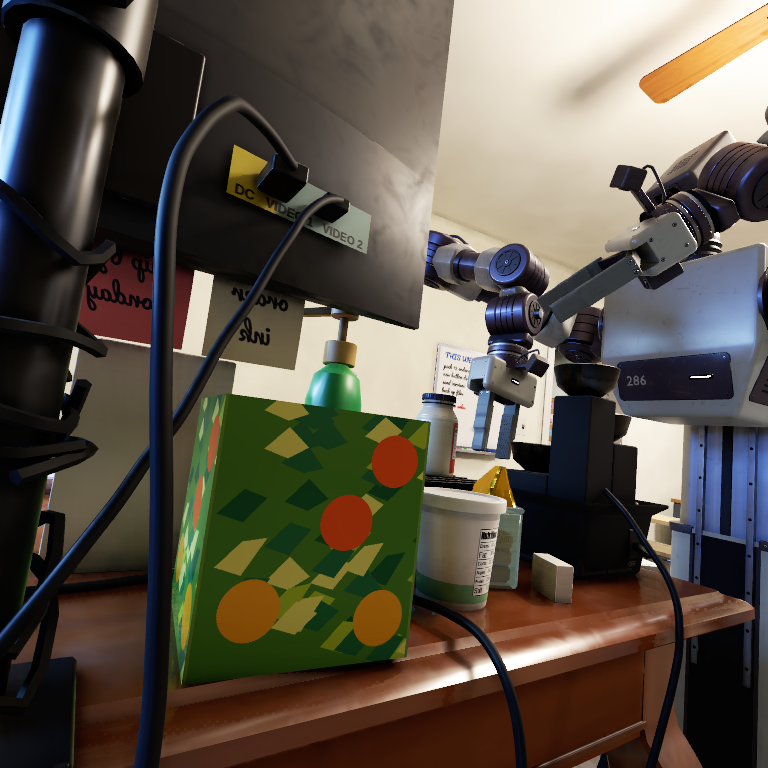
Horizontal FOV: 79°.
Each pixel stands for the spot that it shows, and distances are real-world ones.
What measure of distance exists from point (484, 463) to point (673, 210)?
8.655 feet

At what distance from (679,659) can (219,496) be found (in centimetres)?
38.4

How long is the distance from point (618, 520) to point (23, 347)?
51.2cm

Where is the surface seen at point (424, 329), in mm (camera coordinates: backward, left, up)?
(-2833, -249, 335)

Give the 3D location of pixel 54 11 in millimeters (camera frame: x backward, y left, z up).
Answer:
(-165, 118, 133)

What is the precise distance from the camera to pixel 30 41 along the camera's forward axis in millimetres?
168

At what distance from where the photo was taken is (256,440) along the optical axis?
22.3 centimetres

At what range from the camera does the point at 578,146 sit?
212.2 centimetres

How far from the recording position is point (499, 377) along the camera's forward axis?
68.2 centimetres

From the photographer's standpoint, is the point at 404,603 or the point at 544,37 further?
the point at 544,37

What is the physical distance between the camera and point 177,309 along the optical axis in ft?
1.117

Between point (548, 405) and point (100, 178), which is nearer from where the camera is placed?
point (100, 178)

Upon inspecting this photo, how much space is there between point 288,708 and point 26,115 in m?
0.259

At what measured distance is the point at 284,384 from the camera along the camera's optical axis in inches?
94.47

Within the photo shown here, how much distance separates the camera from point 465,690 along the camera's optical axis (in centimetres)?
25.7

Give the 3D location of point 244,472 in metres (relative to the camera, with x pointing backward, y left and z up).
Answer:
(-0.220, 0.066, -0.042)

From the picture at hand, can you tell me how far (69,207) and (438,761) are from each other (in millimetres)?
376

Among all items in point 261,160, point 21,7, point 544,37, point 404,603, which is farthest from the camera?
point 544,37

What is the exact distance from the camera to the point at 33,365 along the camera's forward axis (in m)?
0.163

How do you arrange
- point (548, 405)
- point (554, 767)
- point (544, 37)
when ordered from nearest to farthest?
point (554, 767) → point (544, 37) → point (548, 405)

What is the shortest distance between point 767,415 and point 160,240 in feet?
2.878

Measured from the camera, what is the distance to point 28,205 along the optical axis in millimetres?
152
